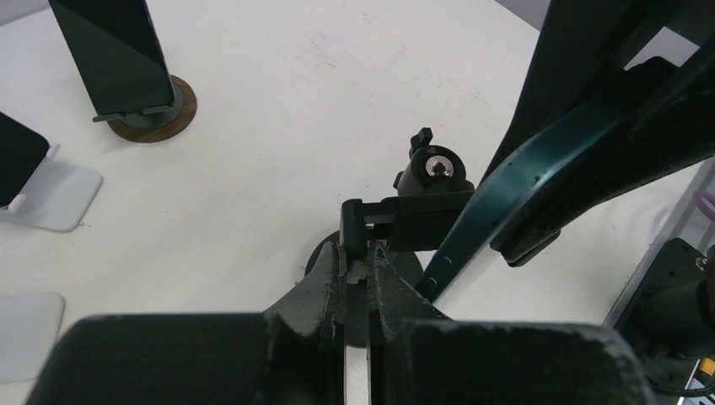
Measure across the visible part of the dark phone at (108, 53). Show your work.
Real size ≈ 7.2 cm
Edges: (76, 64), (156, 37)
Apparent size = √((156 − 76)² + (64 − 37)²) = 84 px
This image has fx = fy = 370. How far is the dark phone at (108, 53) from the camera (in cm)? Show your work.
Depth = focal length × real size / apparent size = 370 × 7.2 / 84 = 31.7 cm
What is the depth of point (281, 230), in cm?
35.8
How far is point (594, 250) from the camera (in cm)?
39.1
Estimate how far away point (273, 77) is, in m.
0.441
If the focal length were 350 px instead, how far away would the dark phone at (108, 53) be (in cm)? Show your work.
Depth = focal length × real size / apparent size = 350 × 7.2 / 84 = 30.0 cm
